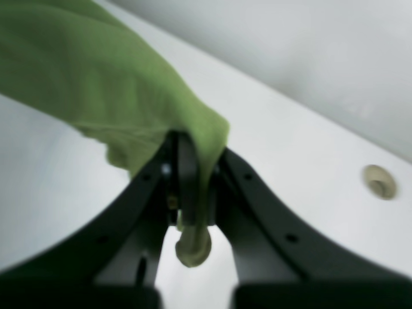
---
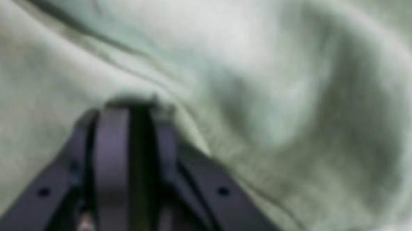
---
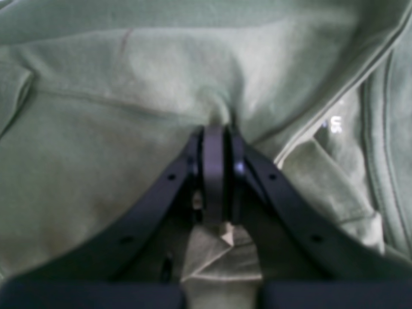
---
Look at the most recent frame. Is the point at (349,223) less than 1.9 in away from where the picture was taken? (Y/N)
N.
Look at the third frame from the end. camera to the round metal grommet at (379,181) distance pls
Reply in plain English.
From the lens, the round metal grommet at (379,181) is about 16.1 in away.
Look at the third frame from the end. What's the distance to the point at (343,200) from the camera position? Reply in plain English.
The depth of the point at (343,200) is 15.2 in.
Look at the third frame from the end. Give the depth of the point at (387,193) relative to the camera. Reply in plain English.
The depth of the point at (387,193) is 15.8 in.
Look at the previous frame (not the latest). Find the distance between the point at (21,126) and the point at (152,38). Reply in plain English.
The point at (21,126) and the point at (152,38) sit about 1.8 in from each other.
